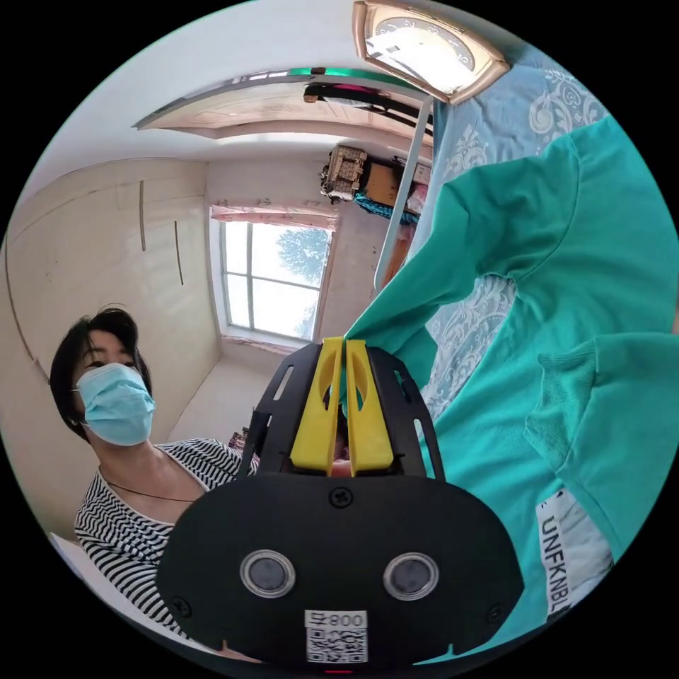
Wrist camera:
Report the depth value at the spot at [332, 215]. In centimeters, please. I'd say 227.4 centimeters.
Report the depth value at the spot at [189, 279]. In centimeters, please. I'd say 257.8 centimeters.
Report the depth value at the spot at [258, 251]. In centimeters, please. I'd say 297.9 centimeters.
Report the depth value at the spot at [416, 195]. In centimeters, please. I'd say 144.4 centimeters.
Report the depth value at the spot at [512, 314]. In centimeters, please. I'd say 19.6 centimeters.
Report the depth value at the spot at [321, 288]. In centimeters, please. I'd say 317.4 centimeters.
